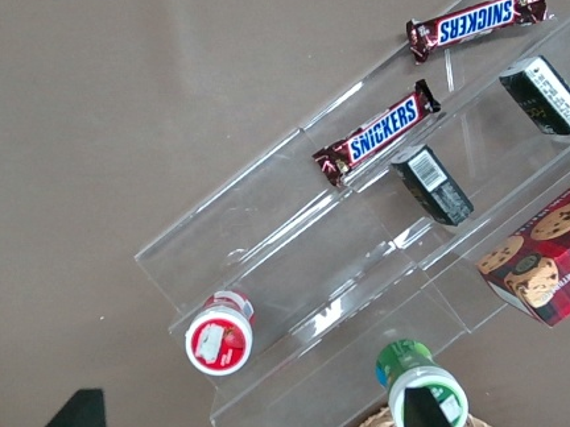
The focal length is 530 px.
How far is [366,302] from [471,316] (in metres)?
0.099

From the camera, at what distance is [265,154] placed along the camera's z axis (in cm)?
58.3

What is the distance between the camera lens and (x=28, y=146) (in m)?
0.583

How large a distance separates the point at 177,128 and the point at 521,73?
0.351 metres

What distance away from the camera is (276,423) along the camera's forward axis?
1.695 feet

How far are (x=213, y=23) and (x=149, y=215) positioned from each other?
8.80 inches

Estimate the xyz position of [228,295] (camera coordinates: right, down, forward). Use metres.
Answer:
(-0.051, 0.075, 0.480)

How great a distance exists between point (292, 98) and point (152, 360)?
0.340 metres

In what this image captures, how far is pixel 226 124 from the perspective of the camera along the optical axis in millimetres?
584

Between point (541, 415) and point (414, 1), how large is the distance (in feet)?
1.638

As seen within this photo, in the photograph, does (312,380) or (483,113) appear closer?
(312,380)

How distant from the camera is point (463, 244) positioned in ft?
1.564

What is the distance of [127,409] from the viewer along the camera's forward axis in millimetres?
611

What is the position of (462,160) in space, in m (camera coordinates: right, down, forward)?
(0.200, -0.060, 0.586)

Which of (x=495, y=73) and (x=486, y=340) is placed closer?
(x=495, y=73)

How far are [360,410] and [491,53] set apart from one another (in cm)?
40.1

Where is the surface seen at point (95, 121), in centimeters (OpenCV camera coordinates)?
(-20.9, -10.1, 58.2)

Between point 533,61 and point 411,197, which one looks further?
point 411,197

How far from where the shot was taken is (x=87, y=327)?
0.602 m

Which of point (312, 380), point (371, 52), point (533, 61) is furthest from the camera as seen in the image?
point (371, 52)

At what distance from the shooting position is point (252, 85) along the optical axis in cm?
58.0

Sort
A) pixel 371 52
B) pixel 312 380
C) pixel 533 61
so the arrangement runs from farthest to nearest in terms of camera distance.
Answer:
pixel 371 52, pixel 312 380, pixel 533 61

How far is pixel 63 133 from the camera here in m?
0.582
